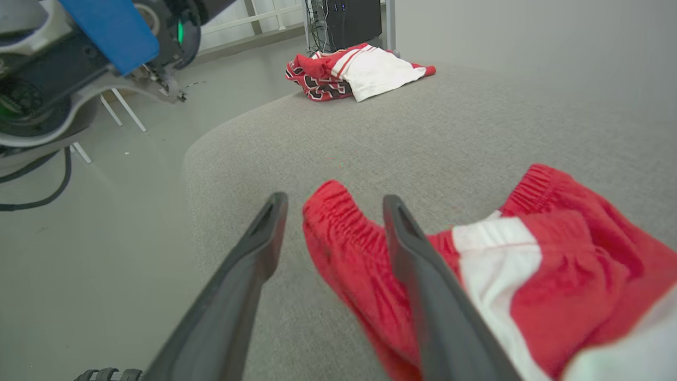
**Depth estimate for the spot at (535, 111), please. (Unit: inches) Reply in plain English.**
11.7 inches from the camera.

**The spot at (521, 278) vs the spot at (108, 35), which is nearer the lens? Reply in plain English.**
It's the spot at (108, 35).

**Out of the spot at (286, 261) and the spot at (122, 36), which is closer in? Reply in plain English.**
The spot at (122, 36), by the look of it.

